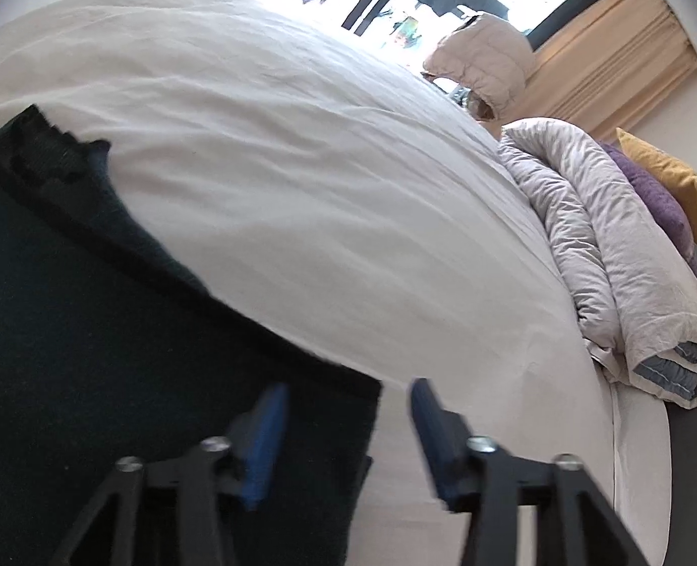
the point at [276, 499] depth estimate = 101mm.
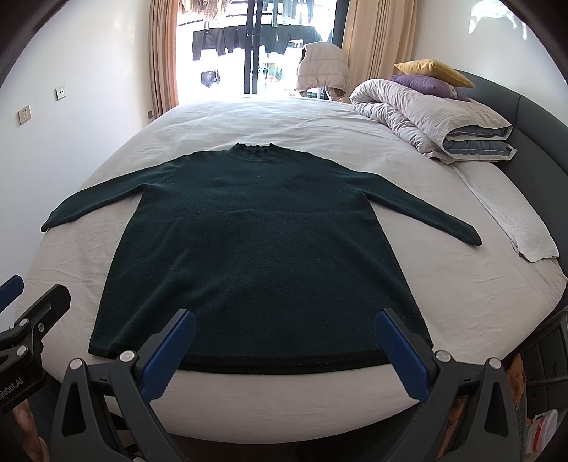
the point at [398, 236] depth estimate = 391mm.
